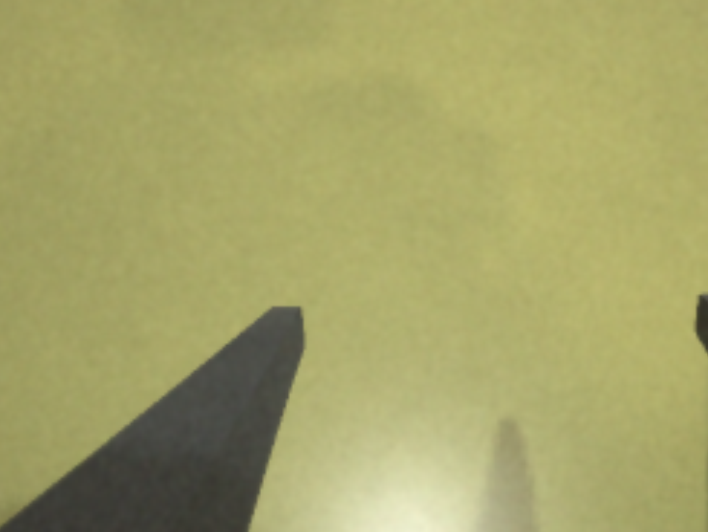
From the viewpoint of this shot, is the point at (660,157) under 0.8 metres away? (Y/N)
Y.

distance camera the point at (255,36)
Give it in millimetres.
333 millimetres.

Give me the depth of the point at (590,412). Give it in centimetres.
24.0 centimetres.

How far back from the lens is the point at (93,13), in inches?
12.9 inches.

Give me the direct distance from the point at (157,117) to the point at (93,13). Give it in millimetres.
82 millimetres.

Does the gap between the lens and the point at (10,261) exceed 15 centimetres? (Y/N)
Y.

